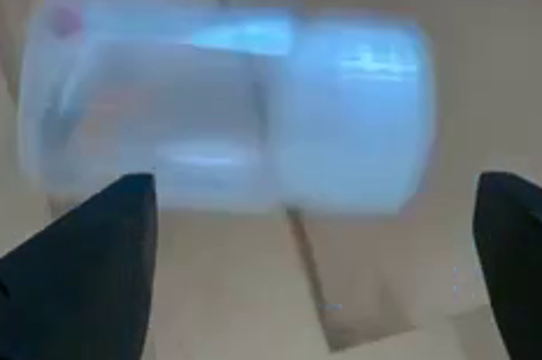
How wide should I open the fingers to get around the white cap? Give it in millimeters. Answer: 33 mm wide.
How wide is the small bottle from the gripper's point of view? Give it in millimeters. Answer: 39 mm wide.
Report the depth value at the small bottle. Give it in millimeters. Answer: I'd estimate 147 mm.
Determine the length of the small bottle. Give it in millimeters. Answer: Around 81 mm long.
